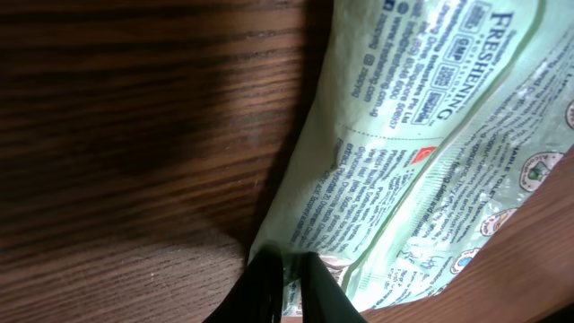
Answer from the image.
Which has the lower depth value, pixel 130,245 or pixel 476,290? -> Pixel 130,245 is closest.
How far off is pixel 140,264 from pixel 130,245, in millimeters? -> Approximately 7 mm.
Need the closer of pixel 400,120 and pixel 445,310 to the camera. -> It's pixel 400,120.
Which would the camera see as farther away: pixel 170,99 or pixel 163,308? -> I'd go with pixel 163,308.
